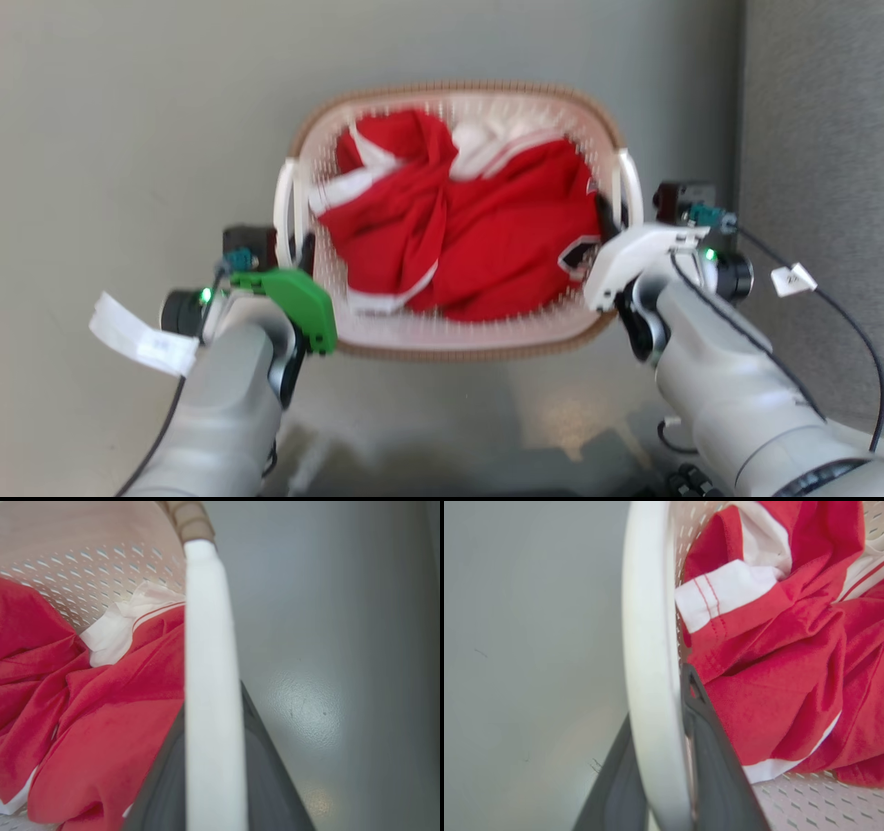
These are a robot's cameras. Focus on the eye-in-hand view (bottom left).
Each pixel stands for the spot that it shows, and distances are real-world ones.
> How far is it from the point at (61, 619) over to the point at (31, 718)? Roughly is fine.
3 in
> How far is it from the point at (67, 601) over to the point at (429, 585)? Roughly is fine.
11 in
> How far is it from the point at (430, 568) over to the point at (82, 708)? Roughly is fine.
11 in
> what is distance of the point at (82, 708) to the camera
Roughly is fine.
6 in
